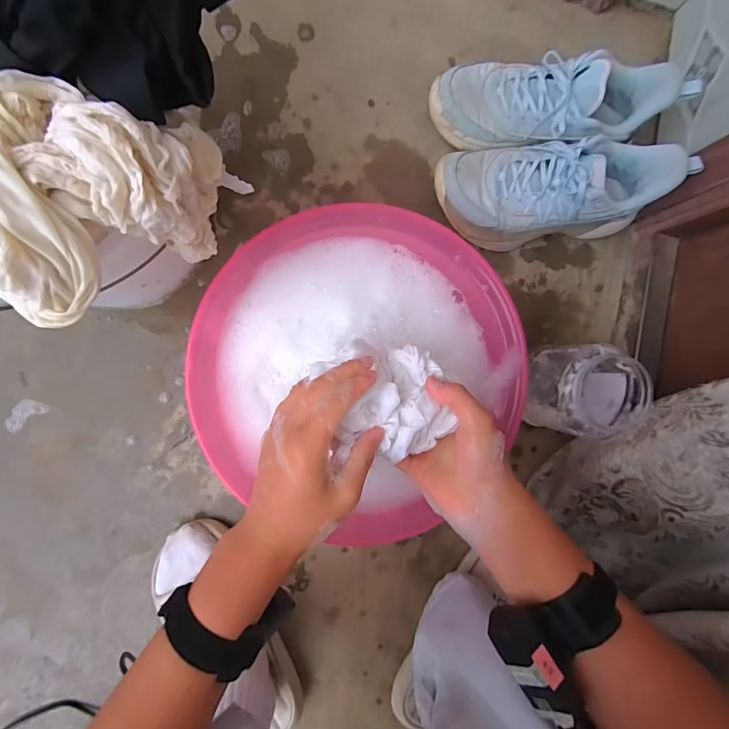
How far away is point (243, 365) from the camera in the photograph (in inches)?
16.23

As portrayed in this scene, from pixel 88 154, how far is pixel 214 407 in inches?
9.74

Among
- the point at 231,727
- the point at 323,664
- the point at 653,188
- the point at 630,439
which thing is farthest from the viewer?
the point at 323,664

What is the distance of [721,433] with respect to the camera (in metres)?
0.324

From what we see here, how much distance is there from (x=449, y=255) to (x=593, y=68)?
26.9 cm

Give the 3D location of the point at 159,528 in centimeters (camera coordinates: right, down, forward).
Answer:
(-26.0, 20.7, 50.0)

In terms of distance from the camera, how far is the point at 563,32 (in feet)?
1.798

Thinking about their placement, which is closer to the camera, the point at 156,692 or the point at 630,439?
the point at 156,692

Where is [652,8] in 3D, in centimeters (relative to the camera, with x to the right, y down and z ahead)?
(39.8, -49.3, 54.6)

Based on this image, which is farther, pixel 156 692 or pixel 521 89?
pixel 521 89

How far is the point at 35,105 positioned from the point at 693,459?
531 mm

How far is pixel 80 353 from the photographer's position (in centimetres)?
48.7

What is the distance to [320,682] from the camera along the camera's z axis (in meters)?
0.514

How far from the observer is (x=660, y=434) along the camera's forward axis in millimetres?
370

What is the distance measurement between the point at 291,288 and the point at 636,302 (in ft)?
1.500

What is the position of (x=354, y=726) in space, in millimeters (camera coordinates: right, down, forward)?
(-13, 481, 523)

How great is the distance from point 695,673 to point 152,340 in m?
0.592

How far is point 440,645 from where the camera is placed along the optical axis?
43.8 cm

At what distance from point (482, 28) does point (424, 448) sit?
1.854ft

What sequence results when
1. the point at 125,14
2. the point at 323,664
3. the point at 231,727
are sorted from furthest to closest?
the point at 323,664 → the point at 231,727 → the point at 125,14

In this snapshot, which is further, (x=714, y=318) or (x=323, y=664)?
(x=323, y=664)

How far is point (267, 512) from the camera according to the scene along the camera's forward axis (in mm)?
289

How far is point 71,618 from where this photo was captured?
479mm
